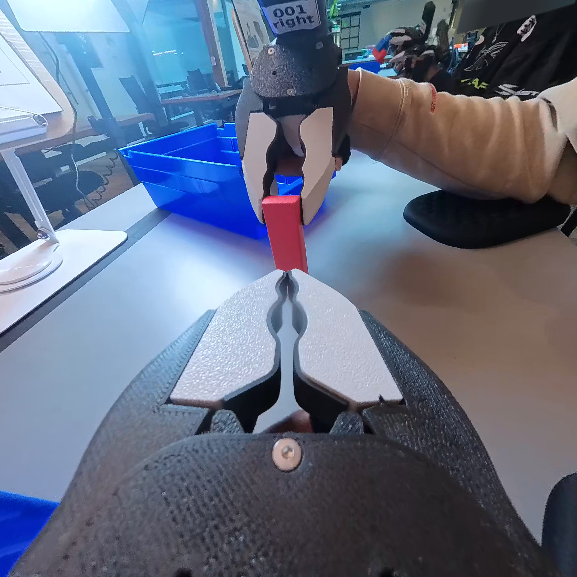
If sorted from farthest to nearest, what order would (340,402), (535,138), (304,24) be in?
(535,138) → (304,24) → (340,402)

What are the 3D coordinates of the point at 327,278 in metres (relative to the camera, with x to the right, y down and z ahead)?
(0.044, -0.012, 0.270)

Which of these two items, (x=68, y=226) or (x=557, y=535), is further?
(x=68, y=226)

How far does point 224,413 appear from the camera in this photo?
0.198 ft

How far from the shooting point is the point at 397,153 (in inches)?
11.72

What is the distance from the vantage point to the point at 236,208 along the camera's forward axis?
0.32 meters

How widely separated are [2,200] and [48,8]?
1.12 meters

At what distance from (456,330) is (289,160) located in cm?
22.6

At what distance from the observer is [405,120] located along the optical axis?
0.27 meters

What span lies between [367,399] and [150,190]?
0.50m

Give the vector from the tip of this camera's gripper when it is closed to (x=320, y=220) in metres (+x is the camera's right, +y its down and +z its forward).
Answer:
(0.049, -0.094, 0.224)

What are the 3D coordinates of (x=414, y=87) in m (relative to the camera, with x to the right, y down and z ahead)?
(0.137, -0.219, 0.263)

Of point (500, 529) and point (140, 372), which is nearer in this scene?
point (500, 529)

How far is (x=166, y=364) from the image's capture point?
0.07m

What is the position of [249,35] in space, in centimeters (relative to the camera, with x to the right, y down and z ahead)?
(-14.0, -91.4, 87.3)

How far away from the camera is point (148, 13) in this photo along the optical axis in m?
4.10

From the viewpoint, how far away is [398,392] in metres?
0.07

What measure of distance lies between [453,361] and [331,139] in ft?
0.65

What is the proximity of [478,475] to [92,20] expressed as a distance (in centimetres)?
77.8

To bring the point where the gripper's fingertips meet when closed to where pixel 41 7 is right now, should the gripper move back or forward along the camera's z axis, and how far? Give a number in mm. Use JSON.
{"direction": "forward", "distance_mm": 258}

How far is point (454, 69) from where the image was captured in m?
0.93

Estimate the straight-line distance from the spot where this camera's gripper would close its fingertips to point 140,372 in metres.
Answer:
0.16

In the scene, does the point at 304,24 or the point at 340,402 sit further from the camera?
the point at 304,24

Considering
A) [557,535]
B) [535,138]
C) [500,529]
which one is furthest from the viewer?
[535,138]

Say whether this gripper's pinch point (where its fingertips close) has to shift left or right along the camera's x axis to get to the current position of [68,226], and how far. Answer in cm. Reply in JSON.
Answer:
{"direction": "left", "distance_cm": 40.5}

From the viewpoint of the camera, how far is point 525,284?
0.23 m

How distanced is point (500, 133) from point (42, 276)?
57.7 centimetres
